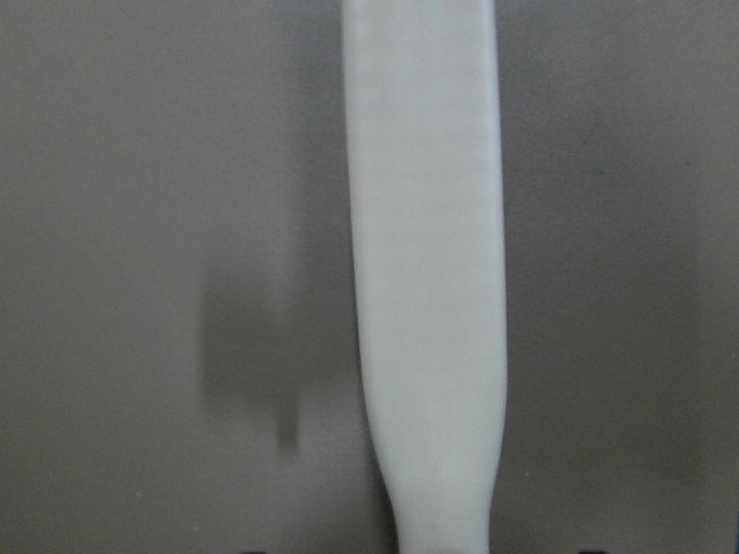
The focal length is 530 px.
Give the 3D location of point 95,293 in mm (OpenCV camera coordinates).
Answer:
(-104, 7, 201)

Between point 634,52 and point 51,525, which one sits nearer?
point 634,52

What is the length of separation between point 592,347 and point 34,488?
21.9cm

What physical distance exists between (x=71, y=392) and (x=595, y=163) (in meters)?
0.212

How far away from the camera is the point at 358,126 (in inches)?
6.76

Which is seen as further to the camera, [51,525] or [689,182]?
[51,525]

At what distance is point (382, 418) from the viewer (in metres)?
0.168

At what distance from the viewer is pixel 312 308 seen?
196 millimetres

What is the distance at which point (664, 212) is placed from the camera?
0.614 ft

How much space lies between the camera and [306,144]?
19.3 cm

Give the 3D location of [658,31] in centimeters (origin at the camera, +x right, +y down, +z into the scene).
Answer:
(9.9, -8.4, 18.3)

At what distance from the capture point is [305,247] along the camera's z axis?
7.68 inches

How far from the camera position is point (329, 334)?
0.644 feet

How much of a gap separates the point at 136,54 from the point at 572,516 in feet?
0.760

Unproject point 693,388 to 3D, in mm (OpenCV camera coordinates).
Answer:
(115, 40, 190)

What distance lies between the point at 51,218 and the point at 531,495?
0.676 ft

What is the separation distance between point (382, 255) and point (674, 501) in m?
0.139

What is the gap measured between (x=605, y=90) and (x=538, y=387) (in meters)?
0.107

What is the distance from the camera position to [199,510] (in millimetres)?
203

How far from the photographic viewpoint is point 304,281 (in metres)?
0.196

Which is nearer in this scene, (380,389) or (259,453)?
(380,389)
